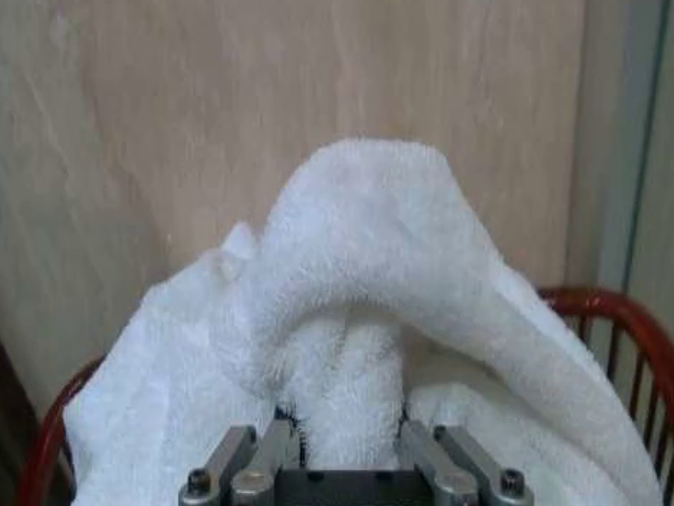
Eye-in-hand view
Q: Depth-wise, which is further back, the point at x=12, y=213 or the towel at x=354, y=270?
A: Farther: the point at x=12, y=213
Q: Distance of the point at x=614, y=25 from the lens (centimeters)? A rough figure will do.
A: It's 31 centimeters away.
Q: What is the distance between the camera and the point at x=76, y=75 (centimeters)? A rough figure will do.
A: 31 centimeters.
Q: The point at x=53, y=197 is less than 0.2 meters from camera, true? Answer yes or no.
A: no
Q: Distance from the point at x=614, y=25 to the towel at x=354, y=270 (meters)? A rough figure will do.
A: It comes to 0.26 meters.
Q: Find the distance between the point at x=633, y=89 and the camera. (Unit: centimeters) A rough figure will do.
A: 31 centimeters or so.
